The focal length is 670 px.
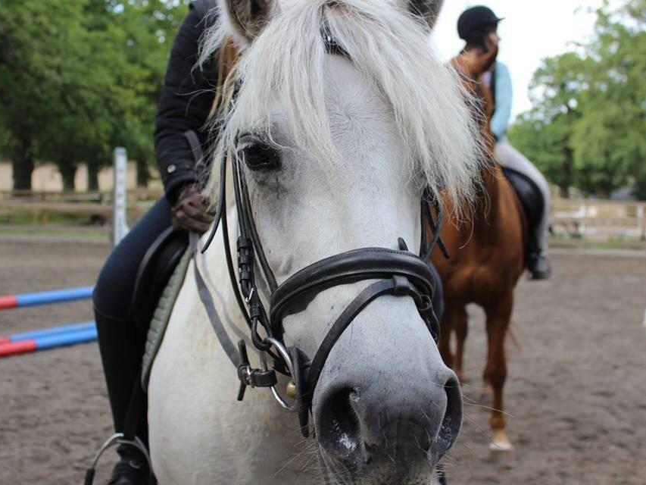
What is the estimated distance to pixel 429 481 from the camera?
134cm

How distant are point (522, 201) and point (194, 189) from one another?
11.6 ft

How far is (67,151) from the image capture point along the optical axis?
30078 millimetres

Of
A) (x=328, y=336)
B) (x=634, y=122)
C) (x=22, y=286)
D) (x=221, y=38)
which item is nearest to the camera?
(x=328, y=336)

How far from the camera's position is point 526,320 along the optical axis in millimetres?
9103

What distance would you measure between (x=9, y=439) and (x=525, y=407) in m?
3.81

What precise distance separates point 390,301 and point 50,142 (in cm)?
2878

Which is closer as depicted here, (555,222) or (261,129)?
(261,129)

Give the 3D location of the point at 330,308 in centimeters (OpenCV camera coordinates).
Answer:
(2, 14, 137)

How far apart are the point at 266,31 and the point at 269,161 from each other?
33 centimetres

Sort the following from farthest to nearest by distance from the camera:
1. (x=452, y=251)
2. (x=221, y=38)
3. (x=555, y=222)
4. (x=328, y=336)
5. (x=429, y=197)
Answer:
(x=555, y=222) → (x=452, y=251) → (x=221, y=38) → (x=429, y=197) → (x=328, y=336)

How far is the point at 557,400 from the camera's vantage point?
5.57 m

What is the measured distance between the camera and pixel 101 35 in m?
24.7

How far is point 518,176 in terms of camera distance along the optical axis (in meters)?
5.31

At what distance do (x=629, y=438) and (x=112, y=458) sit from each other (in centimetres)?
352

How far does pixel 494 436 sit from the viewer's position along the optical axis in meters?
4.39

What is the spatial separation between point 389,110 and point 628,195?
6299 cm

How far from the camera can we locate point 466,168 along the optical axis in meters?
1.71

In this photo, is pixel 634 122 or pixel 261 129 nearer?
pixel 261 129

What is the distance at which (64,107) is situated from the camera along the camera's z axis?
23.4 metres

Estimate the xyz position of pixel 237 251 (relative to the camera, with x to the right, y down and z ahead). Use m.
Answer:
(-0.21, 0.02, 1.64)

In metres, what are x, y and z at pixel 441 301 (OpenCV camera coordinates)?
(0.45, 0.23, 2.56)
